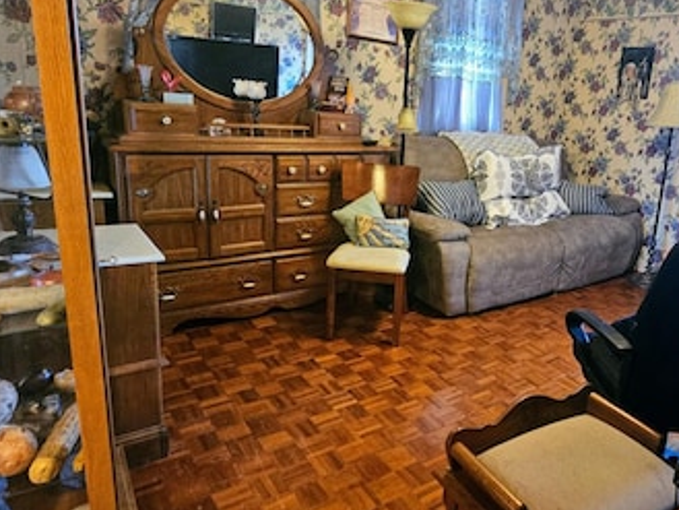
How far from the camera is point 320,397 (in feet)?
7.41

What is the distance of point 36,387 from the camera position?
1.30 meters

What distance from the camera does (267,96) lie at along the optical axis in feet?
10.0

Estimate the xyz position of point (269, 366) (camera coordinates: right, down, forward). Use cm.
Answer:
(-29, 50, 252)

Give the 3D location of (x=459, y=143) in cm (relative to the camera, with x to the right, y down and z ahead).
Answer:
(85, -78, 354)

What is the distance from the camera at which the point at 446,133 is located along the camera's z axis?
3.62 m

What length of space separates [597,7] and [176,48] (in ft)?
10.4

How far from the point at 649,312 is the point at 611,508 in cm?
53

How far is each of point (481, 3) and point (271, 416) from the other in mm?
3055

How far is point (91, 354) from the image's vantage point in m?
1.16

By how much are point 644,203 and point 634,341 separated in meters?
2.96

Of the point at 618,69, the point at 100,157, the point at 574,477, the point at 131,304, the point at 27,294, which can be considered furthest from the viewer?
the point at 618,69

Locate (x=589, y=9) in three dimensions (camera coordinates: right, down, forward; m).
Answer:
(2.04, -2.01, 3.90)

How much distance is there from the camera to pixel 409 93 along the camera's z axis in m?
3.56

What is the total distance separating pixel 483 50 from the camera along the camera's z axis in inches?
144

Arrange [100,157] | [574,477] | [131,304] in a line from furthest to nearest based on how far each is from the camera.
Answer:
[100,157]
[131,304]
[574,477]

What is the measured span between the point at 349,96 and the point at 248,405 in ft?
5.95

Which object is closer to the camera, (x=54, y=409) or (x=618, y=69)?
(x=54, y=409)

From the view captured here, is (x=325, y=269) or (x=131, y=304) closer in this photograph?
(x=131, y=304)

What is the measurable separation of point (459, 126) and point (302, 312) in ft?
5.91

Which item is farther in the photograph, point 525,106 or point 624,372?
point 525,106

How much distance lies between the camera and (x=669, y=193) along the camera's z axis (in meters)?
3.60

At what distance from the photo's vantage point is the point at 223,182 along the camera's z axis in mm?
2741
